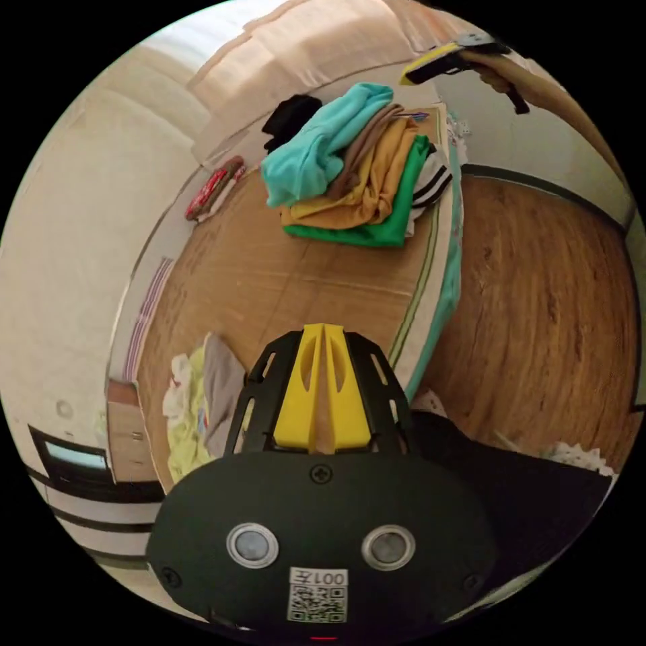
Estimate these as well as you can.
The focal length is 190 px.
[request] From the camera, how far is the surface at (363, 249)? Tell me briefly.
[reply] The depth is 47.3 cm.
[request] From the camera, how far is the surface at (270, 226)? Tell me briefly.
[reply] The depth is 74.4 cm.
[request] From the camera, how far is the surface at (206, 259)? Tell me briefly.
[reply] The depth is 104.6 cm.
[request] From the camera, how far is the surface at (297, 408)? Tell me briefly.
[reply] The depth is 7.2 cm.
